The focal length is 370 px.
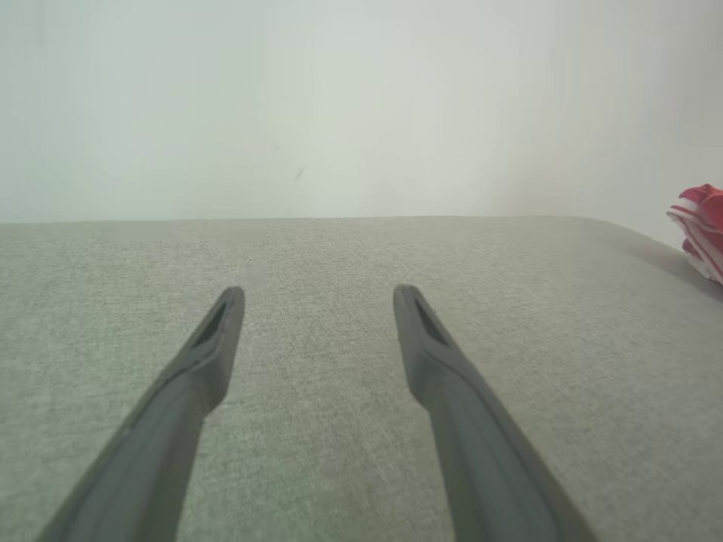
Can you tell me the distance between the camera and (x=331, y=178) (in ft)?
1.697

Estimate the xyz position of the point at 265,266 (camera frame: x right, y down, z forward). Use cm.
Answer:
(-6.0, -0.3, 22.0)

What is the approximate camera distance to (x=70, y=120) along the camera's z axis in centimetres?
33.8

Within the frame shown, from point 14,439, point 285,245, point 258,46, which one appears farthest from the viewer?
point 258,46

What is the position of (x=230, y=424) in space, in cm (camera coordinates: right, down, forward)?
(-4.5, 5.3, 11.9)

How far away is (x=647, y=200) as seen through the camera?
3.043 ft

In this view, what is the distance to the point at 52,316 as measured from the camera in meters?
0.141

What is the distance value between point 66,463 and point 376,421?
4.00 inches

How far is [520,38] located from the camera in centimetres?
55.6

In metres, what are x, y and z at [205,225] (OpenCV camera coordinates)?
(-0.121, -0.036, 0.273)

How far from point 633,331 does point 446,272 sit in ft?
0.385

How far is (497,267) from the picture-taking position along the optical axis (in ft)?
0.949

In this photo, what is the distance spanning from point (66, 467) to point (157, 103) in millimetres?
394

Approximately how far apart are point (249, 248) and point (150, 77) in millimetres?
264

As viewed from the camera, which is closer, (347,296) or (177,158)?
(347,296)

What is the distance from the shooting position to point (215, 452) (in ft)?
0.358

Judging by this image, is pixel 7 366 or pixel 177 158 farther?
pixel 177 158

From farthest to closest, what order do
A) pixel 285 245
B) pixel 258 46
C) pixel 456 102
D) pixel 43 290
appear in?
pixel 456 102 → pixel 258 46 → pixel 285 245 → pixel 43 290

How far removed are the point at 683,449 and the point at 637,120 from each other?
0.807 meters

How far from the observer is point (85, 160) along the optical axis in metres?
0.359

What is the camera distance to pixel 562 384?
0.180 meters

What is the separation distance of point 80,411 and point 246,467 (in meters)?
0.060

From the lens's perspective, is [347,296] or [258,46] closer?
[347,296]
